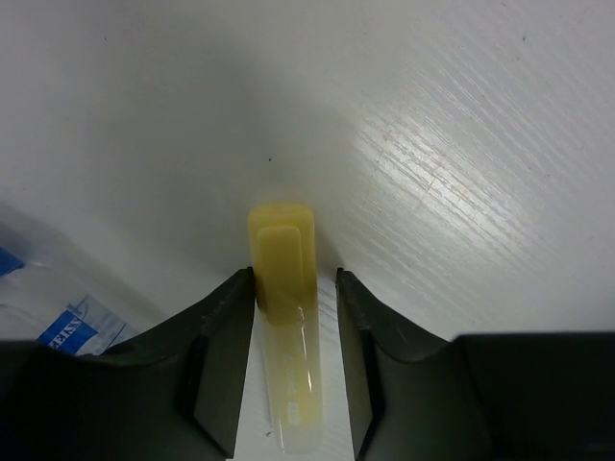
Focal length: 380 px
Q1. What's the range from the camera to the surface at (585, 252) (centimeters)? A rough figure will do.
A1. Depth: 15 cm.

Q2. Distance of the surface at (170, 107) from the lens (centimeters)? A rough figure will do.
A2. Close to 13 cm.

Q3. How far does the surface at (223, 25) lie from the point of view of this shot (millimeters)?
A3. Its depth is about 120 mm.

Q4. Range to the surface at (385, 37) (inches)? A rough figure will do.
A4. Maybe 5 in.

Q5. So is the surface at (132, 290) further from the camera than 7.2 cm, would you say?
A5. yes

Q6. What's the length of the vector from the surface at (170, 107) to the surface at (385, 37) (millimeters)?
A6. 76 mm

